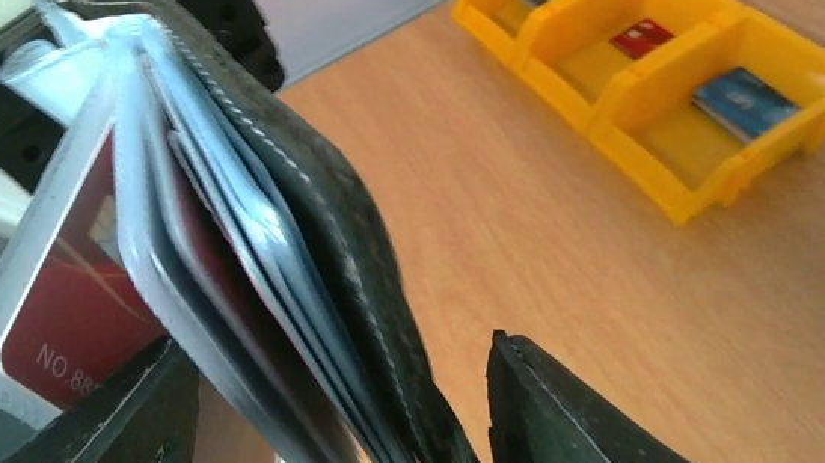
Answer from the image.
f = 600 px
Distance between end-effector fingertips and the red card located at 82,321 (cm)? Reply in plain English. The straight-line distance between the gripper tips and the red card located at 82,321 is 4.0 cm.
